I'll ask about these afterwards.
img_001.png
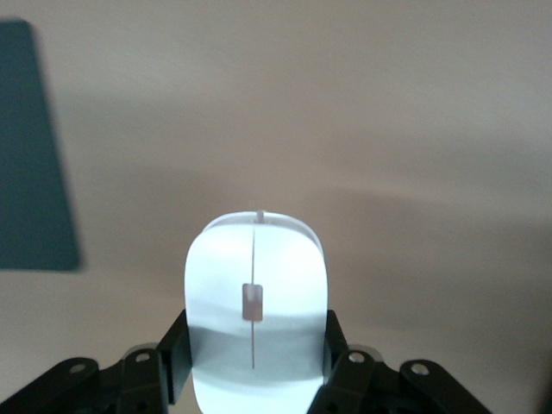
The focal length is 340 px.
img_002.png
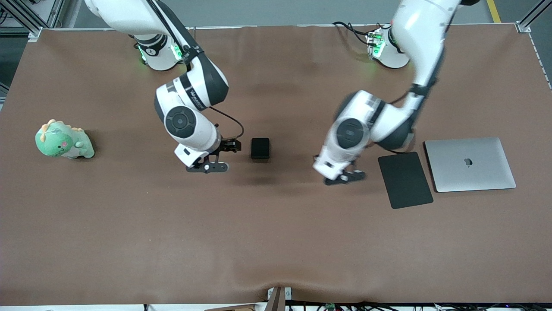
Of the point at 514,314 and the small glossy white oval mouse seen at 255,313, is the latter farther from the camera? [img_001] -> Nope
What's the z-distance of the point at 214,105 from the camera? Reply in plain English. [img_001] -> Roughly 0.247 metres.
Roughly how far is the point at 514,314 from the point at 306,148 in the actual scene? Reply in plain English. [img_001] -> Estimated: 0.216 metres.
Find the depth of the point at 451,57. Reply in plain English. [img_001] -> Estimated at 0.224 metres.
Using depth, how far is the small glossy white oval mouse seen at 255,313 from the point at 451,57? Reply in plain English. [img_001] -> ~0.213 metres
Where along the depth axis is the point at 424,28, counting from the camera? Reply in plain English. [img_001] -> 0.220 metres from the camera.
